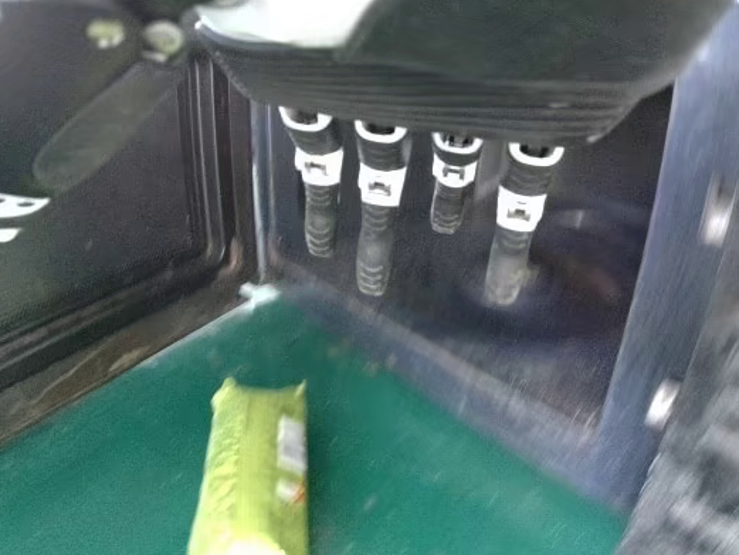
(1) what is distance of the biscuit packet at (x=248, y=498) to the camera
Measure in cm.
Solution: 21.2 cm
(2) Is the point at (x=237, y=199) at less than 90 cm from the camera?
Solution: yes
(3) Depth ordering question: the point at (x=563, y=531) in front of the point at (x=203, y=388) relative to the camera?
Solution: yes
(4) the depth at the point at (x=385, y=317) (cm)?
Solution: 36.7 cm
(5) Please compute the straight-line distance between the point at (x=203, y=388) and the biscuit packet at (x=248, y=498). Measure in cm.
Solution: 15.3 cm
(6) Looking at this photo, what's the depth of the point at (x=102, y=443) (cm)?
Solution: 29.5 cm
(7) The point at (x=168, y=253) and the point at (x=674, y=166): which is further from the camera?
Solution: the point at (x=168, y=253)
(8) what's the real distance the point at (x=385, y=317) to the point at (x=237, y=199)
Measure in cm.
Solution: 14.4 cm
